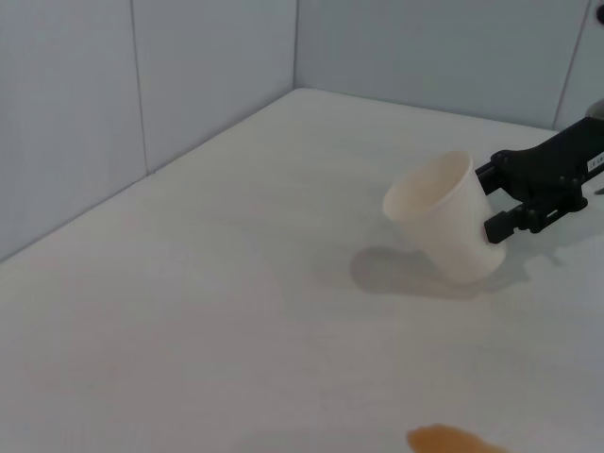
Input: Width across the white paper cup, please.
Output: I'd put it at 0.066 m.
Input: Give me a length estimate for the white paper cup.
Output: About 0.099 m, I think.
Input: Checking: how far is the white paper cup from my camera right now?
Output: 0.424 m, roughly.
